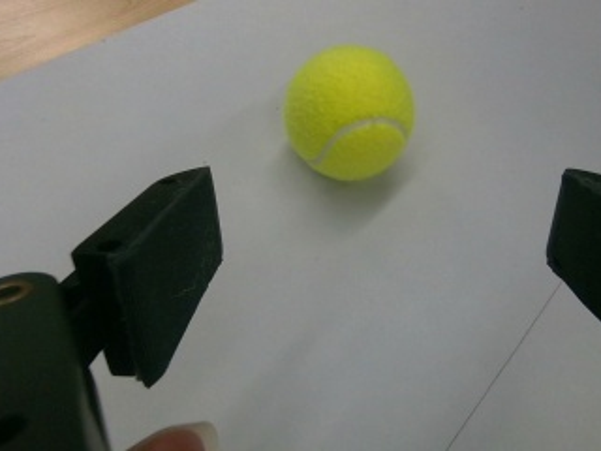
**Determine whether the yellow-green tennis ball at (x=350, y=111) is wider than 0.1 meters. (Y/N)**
N

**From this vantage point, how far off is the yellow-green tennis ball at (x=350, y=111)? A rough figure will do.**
approximately 7 inches

